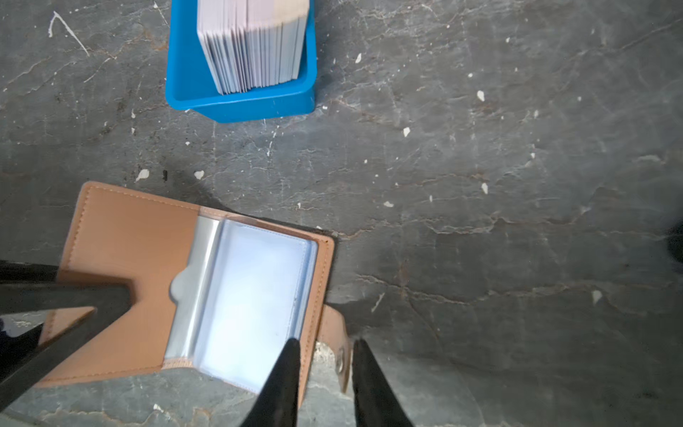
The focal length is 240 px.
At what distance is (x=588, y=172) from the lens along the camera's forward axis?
0.142 m

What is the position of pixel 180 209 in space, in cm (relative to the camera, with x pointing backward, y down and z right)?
(-16.6, -0.3, -10.3)

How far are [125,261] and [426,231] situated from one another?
7.39 inches

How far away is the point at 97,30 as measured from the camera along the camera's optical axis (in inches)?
8.73

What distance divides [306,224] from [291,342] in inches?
3.46

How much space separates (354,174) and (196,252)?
125 mm

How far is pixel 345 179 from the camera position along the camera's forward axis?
168 mm

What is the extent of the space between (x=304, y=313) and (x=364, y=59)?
172 mm

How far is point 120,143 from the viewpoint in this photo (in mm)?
204

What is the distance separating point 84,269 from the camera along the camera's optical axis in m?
0.133

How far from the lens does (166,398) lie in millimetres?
174

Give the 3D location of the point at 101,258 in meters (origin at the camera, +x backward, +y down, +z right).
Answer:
(-0.138, 0.024, -0.131)

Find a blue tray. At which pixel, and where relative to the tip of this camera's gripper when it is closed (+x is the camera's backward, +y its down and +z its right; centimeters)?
(240, 103), offset (-5.6, -11.6, -5.7)

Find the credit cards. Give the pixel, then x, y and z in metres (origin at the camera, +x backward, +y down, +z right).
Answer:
(255,47), at (-0.144, -0.094, -0.044)

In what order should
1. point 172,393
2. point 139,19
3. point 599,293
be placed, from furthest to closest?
point 139,19
point 172,393
point 599,293

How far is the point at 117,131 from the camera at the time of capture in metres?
0.206

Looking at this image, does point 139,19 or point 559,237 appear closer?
point 559,237

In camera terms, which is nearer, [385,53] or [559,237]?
[559,237]

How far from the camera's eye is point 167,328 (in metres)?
0.165
